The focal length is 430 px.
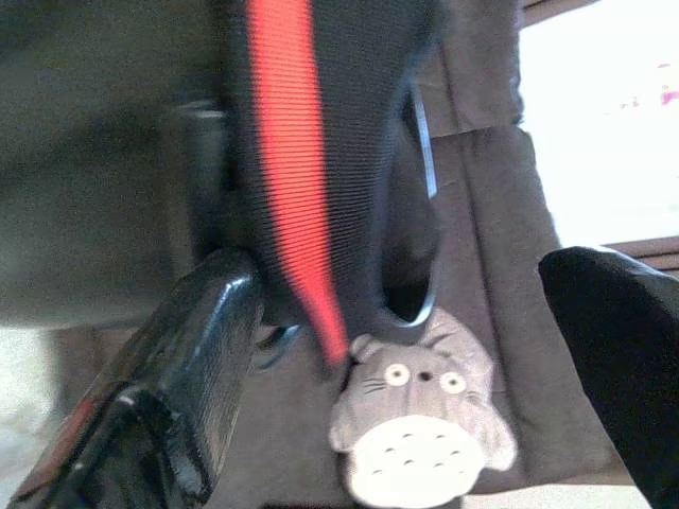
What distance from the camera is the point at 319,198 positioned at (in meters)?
0.097

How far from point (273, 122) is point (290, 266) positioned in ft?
0.097

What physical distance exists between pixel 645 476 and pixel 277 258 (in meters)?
0.073

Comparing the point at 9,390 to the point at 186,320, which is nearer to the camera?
the point at 186,320

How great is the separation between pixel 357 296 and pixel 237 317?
4.6 cm

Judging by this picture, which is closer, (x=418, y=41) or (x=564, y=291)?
(x=564, y=291)

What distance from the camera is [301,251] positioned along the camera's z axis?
0.093m

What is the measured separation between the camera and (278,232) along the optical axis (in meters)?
0.088

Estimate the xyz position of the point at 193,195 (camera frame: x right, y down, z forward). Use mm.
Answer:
(-29, -11, 83)

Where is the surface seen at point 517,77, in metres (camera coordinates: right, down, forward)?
(0.410, -0.404, 0.985)

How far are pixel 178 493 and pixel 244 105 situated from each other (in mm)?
66

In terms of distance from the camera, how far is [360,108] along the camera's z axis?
0.341 feet

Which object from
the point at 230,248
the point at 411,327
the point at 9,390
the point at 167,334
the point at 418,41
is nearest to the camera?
the point at 167,334

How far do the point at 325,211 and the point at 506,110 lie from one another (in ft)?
3.344

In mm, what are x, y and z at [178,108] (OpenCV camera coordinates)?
(-31, -27, 80)

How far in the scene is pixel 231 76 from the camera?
80mm

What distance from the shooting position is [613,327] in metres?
0.077

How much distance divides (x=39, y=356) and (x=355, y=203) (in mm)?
838

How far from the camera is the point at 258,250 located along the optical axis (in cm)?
8.8

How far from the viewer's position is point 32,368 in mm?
724

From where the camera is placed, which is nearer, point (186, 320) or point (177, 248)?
point (186, 320)

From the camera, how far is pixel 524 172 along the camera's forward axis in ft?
3.200

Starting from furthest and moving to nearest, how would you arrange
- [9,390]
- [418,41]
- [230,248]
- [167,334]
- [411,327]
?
[9,390]
[411,327]
[418,41]
[230,248]
[167,334]
